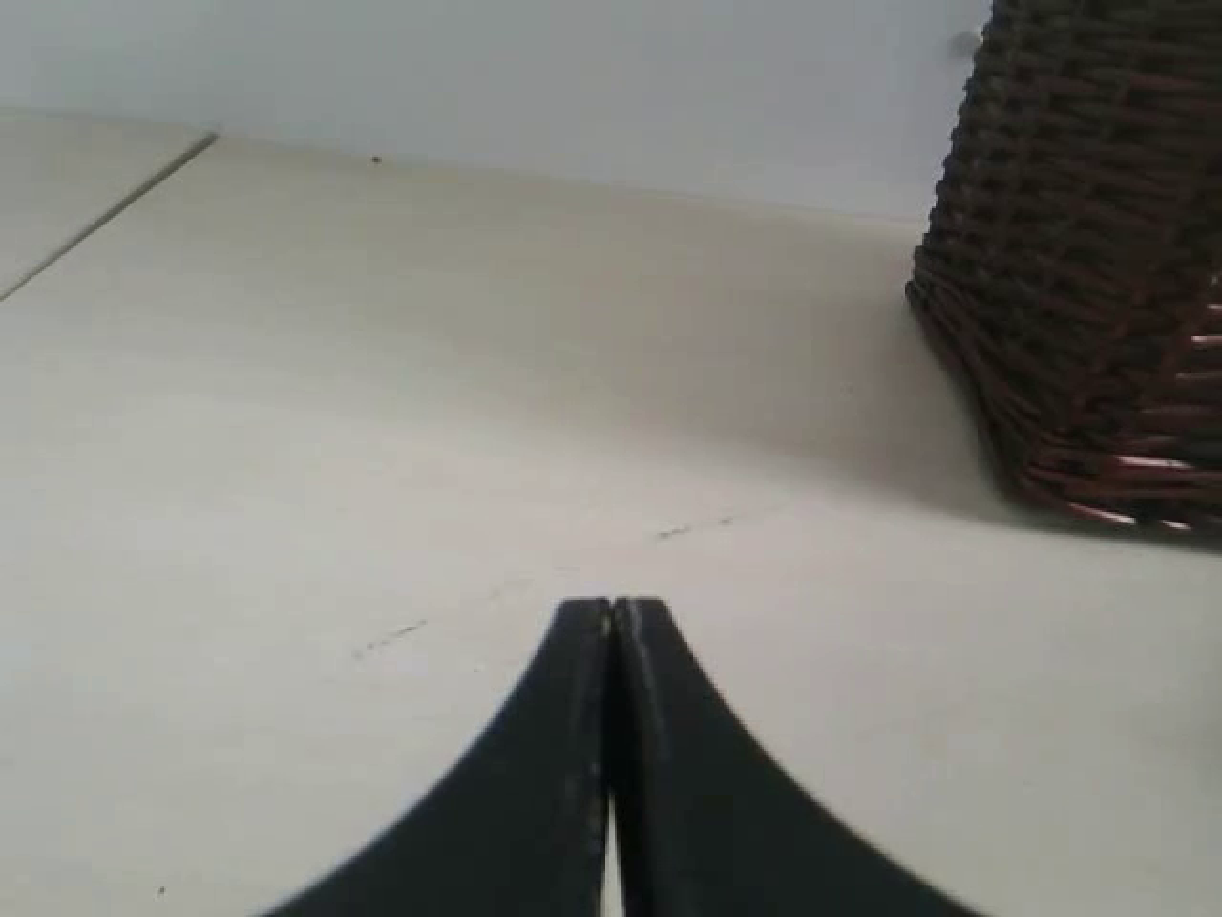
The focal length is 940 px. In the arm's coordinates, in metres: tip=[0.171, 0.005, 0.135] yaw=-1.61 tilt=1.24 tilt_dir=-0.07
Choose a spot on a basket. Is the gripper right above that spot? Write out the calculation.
Basket: pixel (1089, 249)
Where the gripper would land: below the picture
Error right in the picture ≈ 0.198 m
Error up in the picture ≈ 0.263 m
Picture right, in the arm's axes = (cos(yaw), sin(yaw)) = (cos(-1.61), sin(-1.61)) = (-0.039, -0.999)
Picture up, in the arm's axes = (-sin(yaw), cos(yaw)) = (0.999, -0.039)
Move = error right × picture right + error up × picture up = 0.198 × (-0.039, -0.999) + 0.263 × (0.999, -0.039) = (0.255, -0.208) m
Goal = tip + move = (0.171, 0.005) + (0.255, -0.208) = (0.426, -0.203) m
Distance to move = √(0.255² + (-0.208)²) = 0.329 m
Lined up (within 0.02 m)? 0.329 ≥ 0.02, so no
